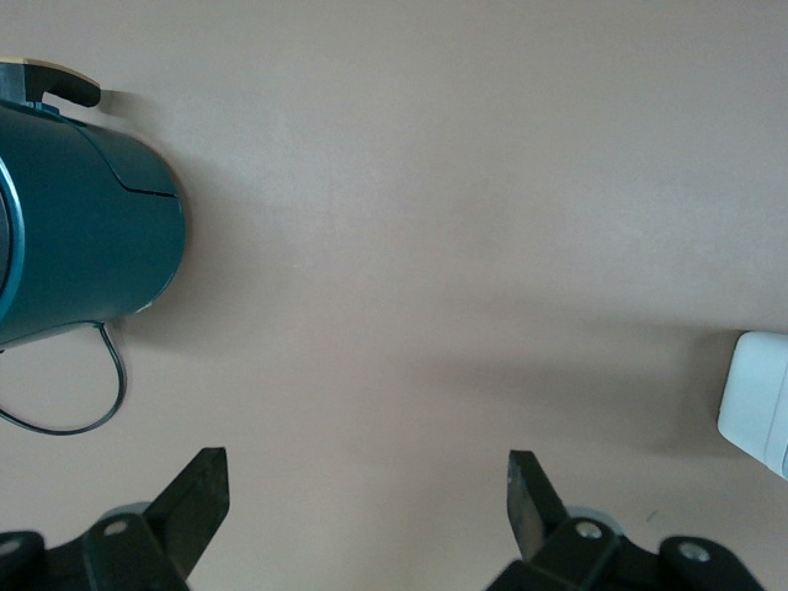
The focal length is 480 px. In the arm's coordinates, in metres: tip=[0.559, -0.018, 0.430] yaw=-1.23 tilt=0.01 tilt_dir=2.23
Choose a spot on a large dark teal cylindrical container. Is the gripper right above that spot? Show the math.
Large dark teal cylindrical container: at (91, 214)
Where the gripper would land: (395, 318)
Error right in the picture ≈ -0.256 m
Error up in the picture ≈ 0.117 m
Picture right, in the arm's axes = (cos(yaw), sin(yaw)) = (cos(-1.23), sin(-1.23)) = (0.334, -0.942)
Picture up, in the arm's axes = (-sin(yaw), cos(yaw)) = (0.942, 0.334)
Move = error right * picture right + error up * picture up = -0.256 * (0.334, -0.942) + 0.117 * (0.942, 0.334) = (0.025, 0.280) m
New position = tip + move = (0.559, -0.018) + (0.025, 0.280) = (0.584, 0.262) m
Distance to move = sqrt(0.025^2 + 0.280^2) = 0.281 m
Lined up (within 0.02 m)? 0.281 >= 0.02, so no
